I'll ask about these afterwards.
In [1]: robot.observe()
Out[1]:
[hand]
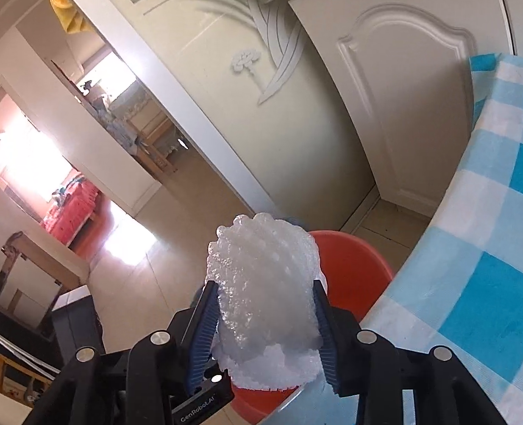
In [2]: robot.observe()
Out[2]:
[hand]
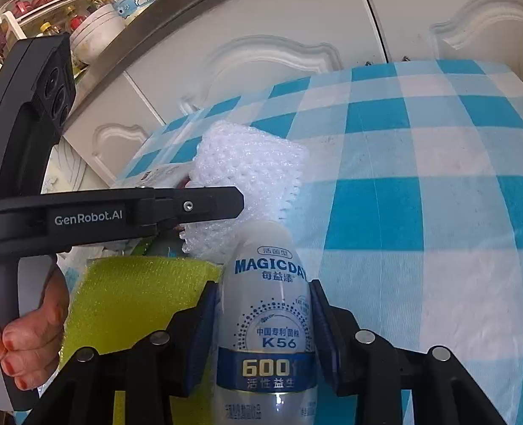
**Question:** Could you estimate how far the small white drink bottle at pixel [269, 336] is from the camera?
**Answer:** Somewhere near 84 mm.

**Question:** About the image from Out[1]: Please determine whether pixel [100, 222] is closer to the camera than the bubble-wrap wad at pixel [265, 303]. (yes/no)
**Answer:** no

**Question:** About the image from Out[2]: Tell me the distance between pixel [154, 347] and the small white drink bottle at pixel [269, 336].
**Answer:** Approximately 39 mm.

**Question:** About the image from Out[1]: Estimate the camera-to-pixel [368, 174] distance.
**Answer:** Its depth is about 825 mm.

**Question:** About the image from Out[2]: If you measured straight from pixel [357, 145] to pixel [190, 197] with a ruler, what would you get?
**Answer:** Approximately 132 mm.

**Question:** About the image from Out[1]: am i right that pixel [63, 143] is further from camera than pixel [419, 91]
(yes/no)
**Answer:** yes

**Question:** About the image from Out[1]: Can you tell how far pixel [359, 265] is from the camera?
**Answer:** It's roughly 283 mm from the lens.

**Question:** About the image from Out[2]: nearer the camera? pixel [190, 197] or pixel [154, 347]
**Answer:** Going with pixel [154, 347].

